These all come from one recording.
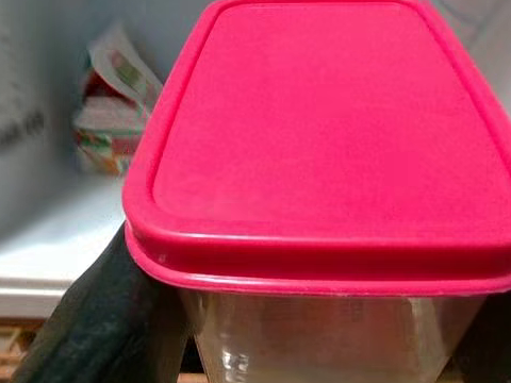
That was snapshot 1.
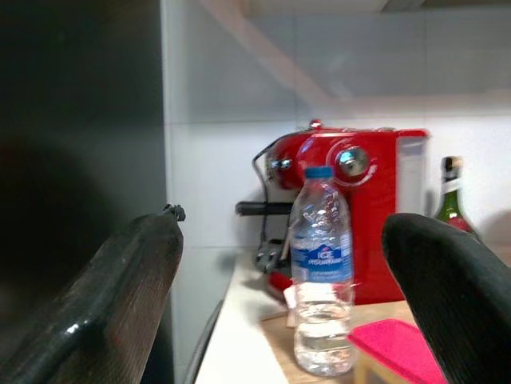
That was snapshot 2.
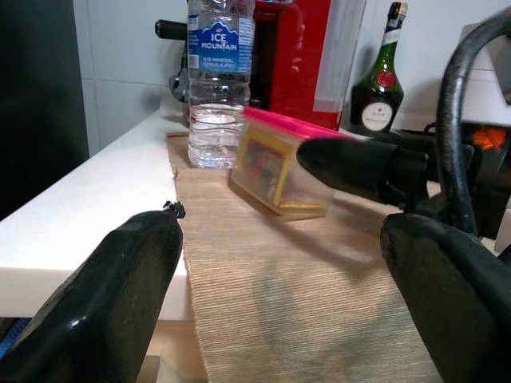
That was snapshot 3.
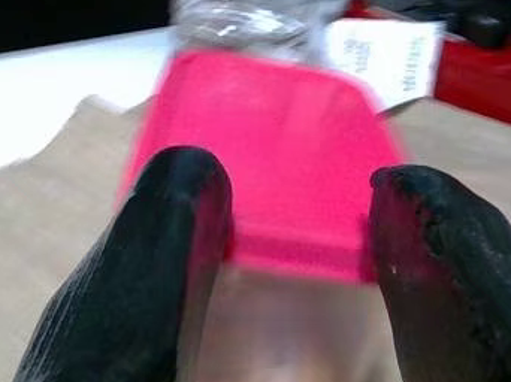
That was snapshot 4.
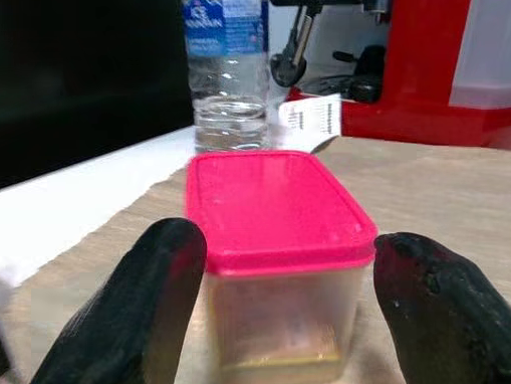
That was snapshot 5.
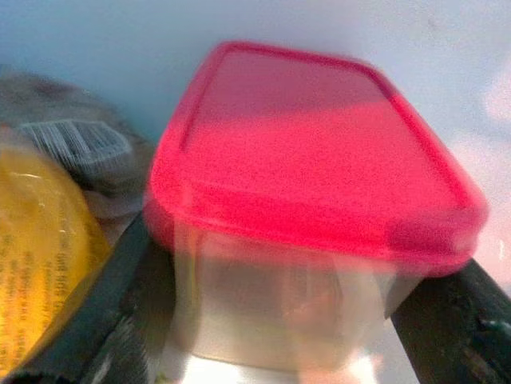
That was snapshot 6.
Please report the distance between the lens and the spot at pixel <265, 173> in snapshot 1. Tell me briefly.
Somewhere near 6.5 cm.
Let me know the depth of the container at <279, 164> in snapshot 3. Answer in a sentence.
The container at <279, 164> in snapshot 3 sits about 23.5 cm away.
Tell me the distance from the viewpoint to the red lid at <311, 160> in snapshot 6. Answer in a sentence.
It's roughly 7.1 cm from the lens.
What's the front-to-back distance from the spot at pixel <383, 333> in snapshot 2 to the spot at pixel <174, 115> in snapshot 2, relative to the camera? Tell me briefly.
Something like 43.9 cm.
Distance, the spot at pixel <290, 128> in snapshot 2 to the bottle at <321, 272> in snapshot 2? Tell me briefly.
About 45.9 cm apart.
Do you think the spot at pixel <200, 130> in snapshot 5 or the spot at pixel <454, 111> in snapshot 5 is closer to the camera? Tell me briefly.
Should be the spot at pixel <200, 130> in snapshot 5.
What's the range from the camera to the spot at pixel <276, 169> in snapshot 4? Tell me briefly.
Around 12.6 cm.
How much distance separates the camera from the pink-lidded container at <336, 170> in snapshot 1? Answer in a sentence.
I'd estimate 6.5 cm.
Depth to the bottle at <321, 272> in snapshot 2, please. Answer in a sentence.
The bottle at <321, 272> in snapshot 2 sits about 31.6 cm away.
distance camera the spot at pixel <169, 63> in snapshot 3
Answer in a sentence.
The depth is 66.0 cm.
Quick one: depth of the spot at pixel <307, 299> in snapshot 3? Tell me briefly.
Approximately 17.6 cm.
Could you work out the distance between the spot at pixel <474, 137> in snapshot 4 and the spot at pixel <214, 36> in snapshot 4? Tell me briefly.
About 15.5 cm apart.
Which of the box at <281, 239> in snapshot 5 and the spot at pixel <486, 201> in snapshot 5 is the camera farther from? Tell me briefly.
the spot at pixel <486, 201> in snapshot 5
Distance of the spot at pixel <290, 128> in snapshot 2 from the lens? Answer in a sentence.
The spot at pixel <290, 128> in snapshot 2 sits about 71.9 cm away.
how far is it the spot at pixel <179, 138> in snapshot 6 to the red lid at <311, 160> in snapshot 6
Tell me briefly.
roughly 3.0 cm
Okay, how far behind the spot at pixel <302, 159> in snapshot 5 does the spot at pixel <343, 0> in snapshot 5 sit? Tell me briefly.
Around 26.0 cm deeper.
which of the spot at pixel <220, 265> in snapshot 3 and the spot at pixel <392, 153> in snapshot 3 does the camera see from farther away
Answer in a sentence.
The spot at pixel <220, 265> in snapshot 3 lies farther out.
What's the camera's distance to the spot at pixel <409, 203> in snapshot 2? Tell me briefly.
Around 50.2 cm.
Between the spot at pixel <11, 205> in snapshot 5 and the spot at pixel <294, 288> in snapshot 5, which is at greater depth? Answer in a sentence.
That's the spot at pixel <11, 205> in snapshot 5.
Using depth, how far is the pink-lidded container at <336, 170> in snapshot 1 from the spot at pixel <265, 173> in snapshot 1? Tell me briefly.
Straight line: 1.1 cm.
